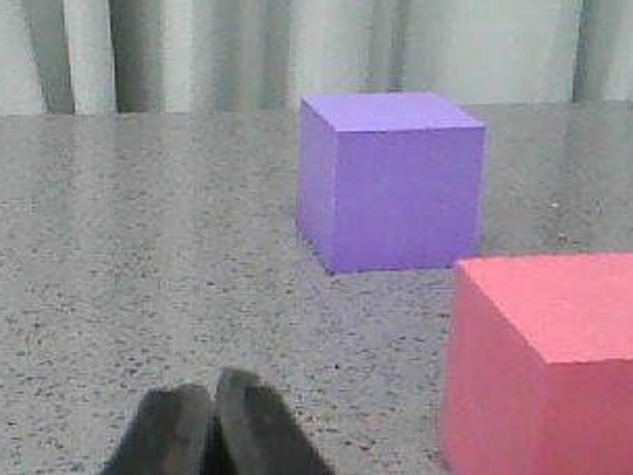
the purple cube seen at (388, 161) width, estimated	8 cm
more remote of the pink-red cube seen at (619, 401) and the purple cube seen at (388, 161)	the purple cube
